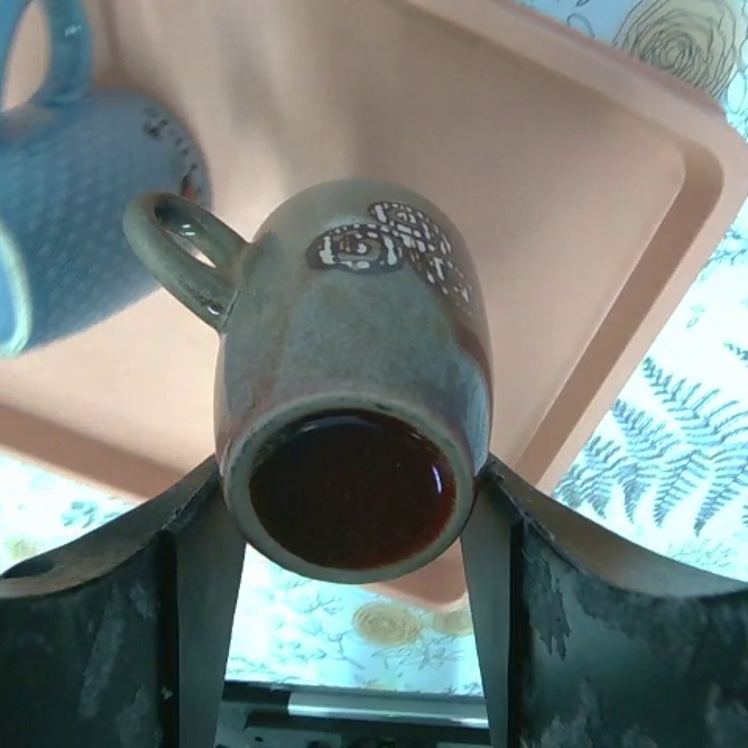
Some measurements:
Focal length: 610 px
Prompt: Moving leftward in the image from the brown mug at (360,334), is the gripper heading away from or toward the blue mug at (25,220)?
Response: toward

Prompt: If this image loads line by line from the top down, which of the blue mug at (25,220) or the brown mug at (360,334) appears on screen first?
Response: the blue mug

Prompt: Would pulling the blue mug at (25,220) to the right bring it closer to the centre of the photo?
Response: yes

Prompt: A scan reads the image's pixels row by row starting from the top. Which does it reach first, the brown mug at (360,334) or the blue mug at (25,220)?
Response: the blue mug

